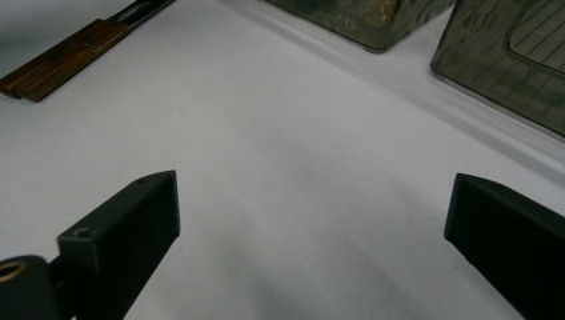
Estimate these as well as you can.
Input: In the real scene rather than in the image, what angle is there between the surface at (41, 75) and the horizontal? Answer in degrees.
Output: 5°
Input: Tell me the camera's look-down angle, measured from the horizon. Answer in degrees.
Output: 53°
